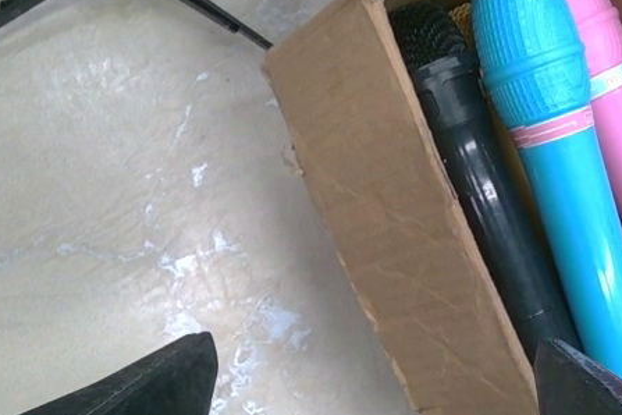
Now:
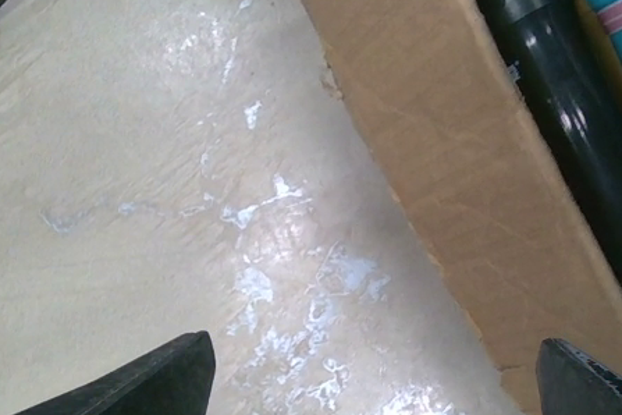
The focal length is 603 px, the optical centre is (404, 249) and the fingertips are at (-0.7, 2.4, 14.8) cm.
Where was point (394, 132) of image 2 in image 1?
[347, 209]
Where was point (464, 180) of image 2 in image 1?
[403, 253]
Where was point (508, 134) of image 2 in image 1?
[444, 222]
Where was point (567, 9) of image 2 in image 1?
[486, 123]
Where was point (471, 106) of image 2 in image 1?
[415, 197]
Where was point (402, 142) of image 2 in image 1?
[354, 217]
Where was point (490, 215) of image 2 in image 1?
[422, 282]
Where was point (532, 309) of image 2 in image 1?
[450, 360]
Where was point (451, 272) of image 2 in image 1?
[384, 327]
